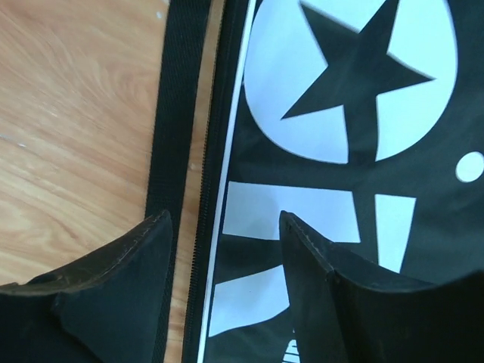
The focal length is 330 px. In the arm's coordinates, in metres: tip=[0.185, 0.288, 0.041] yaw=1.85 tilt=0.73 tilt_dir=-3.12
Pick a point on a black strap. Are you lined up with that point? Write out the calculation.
Black strap: pixel (185, 29)
Spot straight below the gripper: (210, 211)
Offset right in the picture ≈ -0.009 m
Offset up in the picture ≈ 0.089 m
Picture right, in the arm's axes = (cos(yaw), sin(yaw)) = (cos(1.85), sin(1.85)) = (-0.276, 0.961)
Picture up, in the arm's axes = (-sin(yaw), cos(yaw)) = (-0.961, -0.276)
Move = offset right * picture right + offset up * picture up = -0.009 * (-0.276, 0.961) + 0.089 * (-0.961, -0.276) = (-0.083, -0.033) m
Target = tip + move = (0.185, 0.288) + (-0.083, -0.033) = (0.102, 0.255) m
Distance to move = sqrt((-0.083)^2 + (-0.033)^2) = 0.089 m
Lined up (within 0.02 m)? 0.089 >= 0.02, so no
